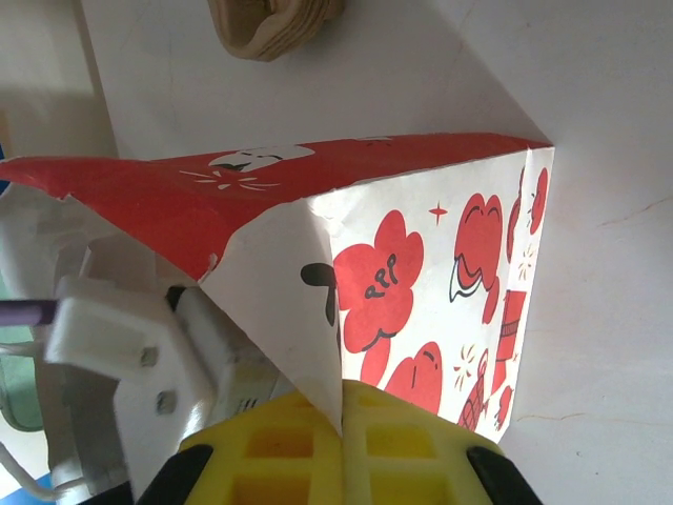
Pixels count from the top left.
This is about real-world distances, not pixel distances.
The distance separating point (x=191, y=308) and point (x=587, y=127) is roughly 0.25 meters.
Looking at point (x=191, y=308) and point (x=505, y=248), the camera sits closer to point (x=191, y=308).
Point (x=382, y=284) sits 0.12 meters from the camera.
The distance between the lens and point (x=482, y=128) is 0.28 meters.
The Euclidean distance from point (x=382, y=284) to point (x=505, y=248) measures 0.12 meters.
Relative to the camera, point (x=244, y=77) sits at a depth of 0.42 meters.
